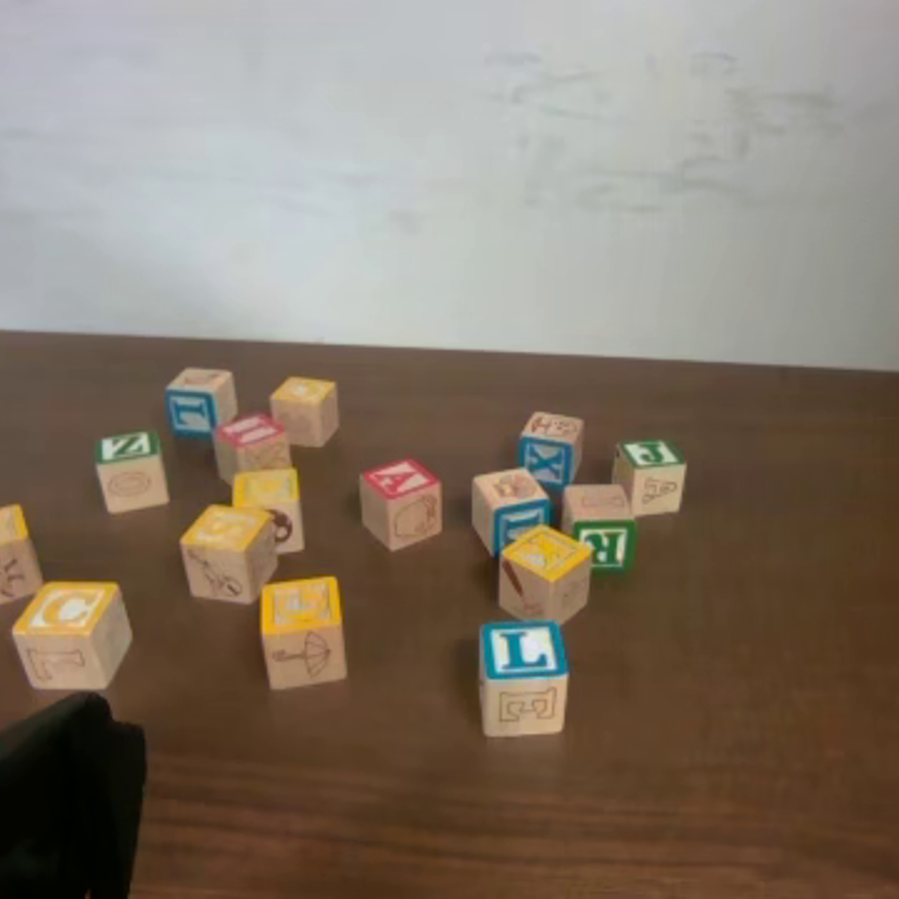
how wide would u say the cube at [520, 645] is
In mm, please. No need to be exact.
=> Roughly 32 mm.
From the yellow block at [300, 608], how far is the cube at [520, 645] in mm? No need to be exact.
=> Roughly 90 mm.
